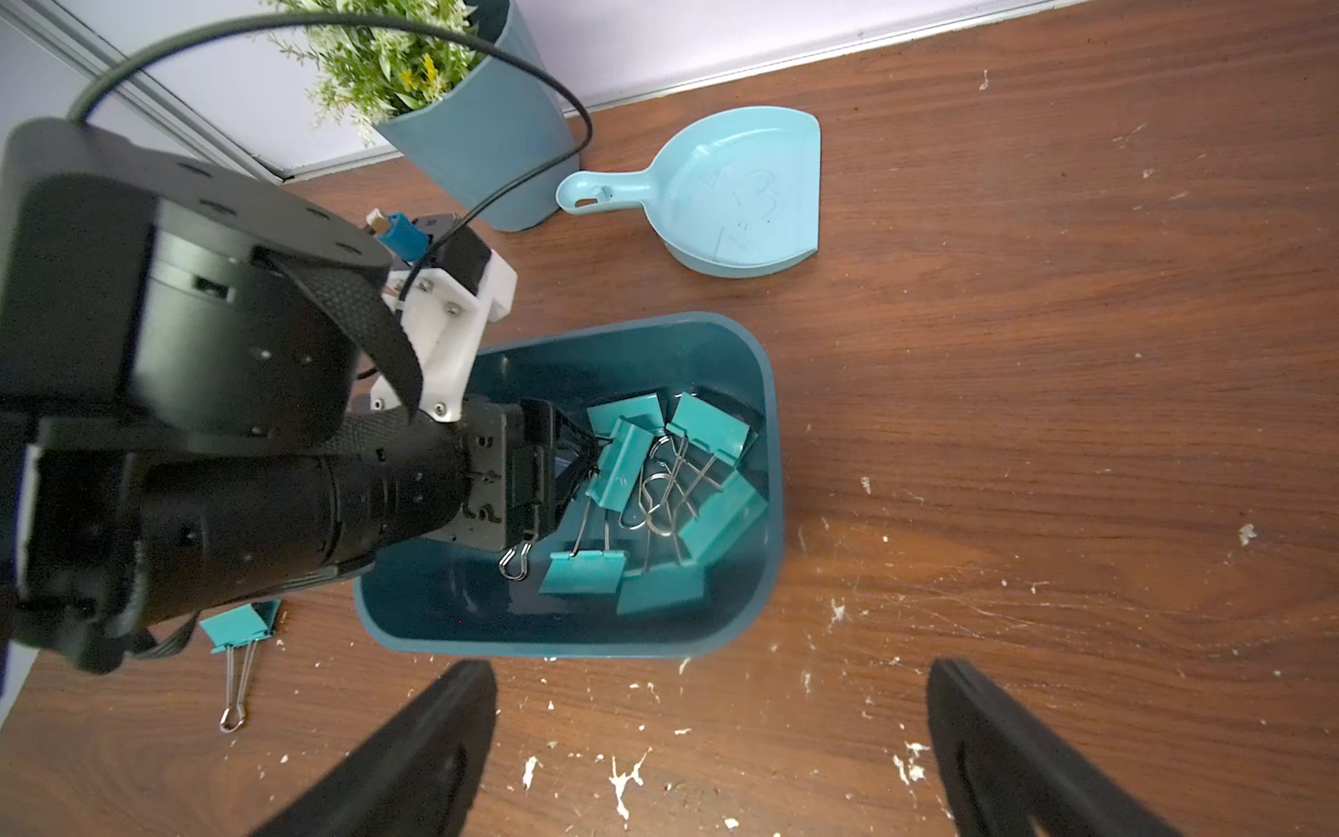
Relative to where the dark teal storage box seen at (434, 600) is in the frame, is the dustpan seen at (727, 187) up or down?
(A) up
(B) down
A
Compared with 0.05 metres, is the teal clip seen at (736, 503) narrower?
(A) Yes
(B) No
A
In the picture, is the teal clip further left or further right than the dark teal storage box seen at (434, 600)?
(A) right
(B) left
A
In the image, to move the teal clip to the dustpan, is the direction down or up?
(A) up
(B) down
A
Which horizontal direction does the dustpan take toward the dark teal storage box seen at (434, 600) in this image, right or left?
(A) left
(B) right
A
